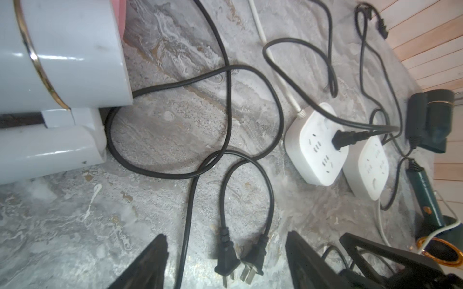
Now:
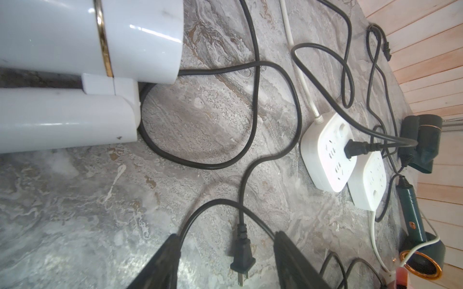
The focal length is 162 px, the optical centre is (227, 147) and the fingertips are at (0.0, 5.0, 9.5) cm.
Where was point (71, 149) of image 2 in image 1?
[47, 176]
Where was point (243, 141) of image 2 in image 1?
[220, 146]
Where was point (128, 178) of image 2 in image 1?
[105, 195]
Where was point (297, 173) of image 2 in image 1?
[284, 170]
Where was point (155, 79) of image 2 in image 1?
[111, 104]
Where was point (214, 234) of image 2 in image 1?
[197, 239]
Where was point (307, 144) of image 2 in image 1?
[290, 140]
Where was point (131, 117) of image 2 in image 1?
[91, 142]
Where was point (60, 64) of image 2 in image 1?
[19, 106]
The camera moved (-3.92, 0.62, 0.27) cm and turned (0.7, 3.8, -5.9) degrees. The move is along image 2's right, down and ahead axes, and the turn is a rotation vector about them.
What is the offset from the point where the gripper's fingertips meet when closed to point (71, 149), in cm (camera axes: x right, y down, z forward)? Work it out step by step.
In image 1: (47, 176)
Lens distortion: small
Without the rotation = (47, 176) rotated by (-0.7, -3.8, 5.9) degrees = (18, 160)
Parallax in x = 18 − 71 = -53 px
Pixels from centre = 18 − 227 = -209 px
Depth = (focal length × move right − pixels from centre × move ahead) ÷ parallax = (162 × (-3.92) − (-209) × 0.27) ÷ (-53) = (-635.04 − (-56.43)) ÷ (-53) = -578.61 ÷ (-53) = 10.9 cm
Right of the camera = (x − centre x) × depth ÷ focal length = (71 − 227) × 10.9 ÷ 162 = -10.5 cm
Down from the camera = (y − centre y) × depth ÷ focal length = (149 − 147) × 10.9 ÷ 162 = 0.1 cm
Offset = (right, down, depth) − fingertips = (-10.5, 0.1, 10.9) − (0.0, 5.0, 9.5) = (-10.5, -4.9, 1.4) cm
Would the fingertips close on that exact spot? no
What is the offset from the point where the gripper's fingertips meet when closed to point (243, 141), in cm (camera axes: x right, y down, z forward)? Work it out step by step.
In image 1: (220, 146)
Lens distortion: small
Without the rotation = (220, 146) rotated by (-0.7, -3.8, 5.9) degrees = (209, 147)
Parallax in x = 209 − 243 = -34 px
Pixels from centre = 209 − 227 = -18 px
Depth = (focal length × move right − pixels from centre × move ahead) ÷ parallax = (162 × (-3.92) − (-18) × 0.27) ÷ (-34) = (-635.04 − (-4.86)) ÷ (-34) = -630.18 ÷ (-34) = 18.5 cm
Right of the camera = (x − centre x) × depth ÷ focal length = (243 − 227) × 18.5 ÷ 162 = 1.8 cm
Down from the camera = (y − centre y) × depth ÷ focal length = (141 − 147) × 18.5 ÷ 162 = -0.7 cm
Offset = (right, down, depth) − fingertips = (1.8, -0.7, 18.5) − (0.0, 5.0, 9.5) = (1.8, -5.7, 9.0) cm
Would the fingertips close on that exact spot? no
